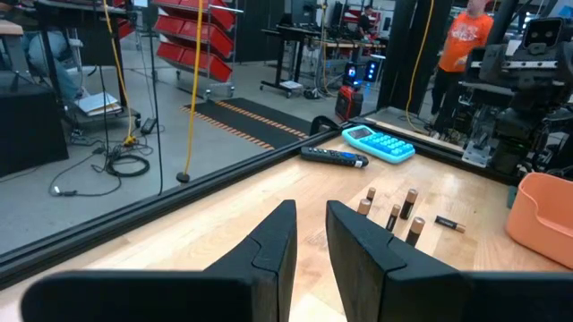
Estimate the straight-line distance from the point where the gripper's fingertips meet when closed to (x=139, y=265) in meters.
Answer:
0.252

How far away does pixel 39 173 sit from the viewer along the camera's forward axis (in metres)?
1.813

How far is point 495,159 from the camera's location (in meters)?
0.619

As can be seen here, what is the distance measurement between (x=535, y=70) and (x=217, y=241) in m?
0.548

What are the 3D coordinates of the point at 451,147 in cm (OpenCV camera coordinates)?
(41.4, -4.3, 73.4)

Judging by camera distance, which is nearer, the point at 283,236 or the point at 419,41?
the point at 283,236

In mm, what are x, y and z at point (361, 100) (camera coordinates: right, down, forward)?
(878, -772, 3518)

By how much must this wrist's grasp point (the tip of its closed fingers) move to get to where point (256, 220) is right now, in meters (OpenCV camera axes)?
(-0.053, 0.055, 0.274)

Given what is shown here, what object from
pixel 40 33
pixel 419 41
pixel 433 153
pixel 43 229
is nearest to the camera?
pixel 433 153

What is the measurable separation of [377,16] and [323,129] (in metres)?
5.460

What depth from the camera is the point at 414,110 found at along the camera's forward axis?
3.934 meters

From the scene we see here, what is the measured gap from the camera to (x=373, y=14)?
524.2cm

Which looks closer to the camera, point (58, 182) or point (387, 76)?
point (58, 182)

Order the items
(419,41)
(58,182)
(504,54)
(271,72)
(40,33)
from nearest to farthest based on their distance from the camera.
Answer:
(504,54) → (58,182) → (40,33) → (419,41) → (271,72)

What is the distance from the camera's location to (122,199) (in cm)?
170.2

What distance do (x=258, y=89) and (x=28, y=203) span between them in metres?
3.305

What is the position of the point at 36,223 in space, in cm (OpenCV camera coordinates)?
(-127.0, 29.7, 144.0)

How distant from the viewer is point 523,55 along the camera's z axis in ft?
1.551

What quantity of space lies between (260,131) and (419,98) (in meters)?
2.307

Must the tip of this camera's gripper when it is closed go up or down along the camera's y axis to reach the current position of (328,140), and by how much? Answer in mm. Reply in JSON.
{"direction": "up", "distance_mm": 74}

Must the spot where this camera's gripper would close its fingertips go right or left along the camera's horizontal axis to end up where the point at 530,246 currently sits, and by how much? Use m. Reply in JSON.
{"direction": "right", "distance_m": 0.333}

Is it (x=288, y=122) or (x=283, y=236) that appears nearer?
(x=283, y=236)

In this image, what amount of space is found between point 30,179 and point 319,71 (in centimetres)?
391.0

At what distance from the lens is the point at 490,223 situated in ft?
1.514

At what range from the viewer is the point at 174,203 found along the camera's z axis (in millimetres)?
383

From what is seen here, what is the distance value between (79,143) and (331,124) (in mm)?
2305

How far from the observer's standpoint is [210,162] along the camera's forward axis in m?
2.199
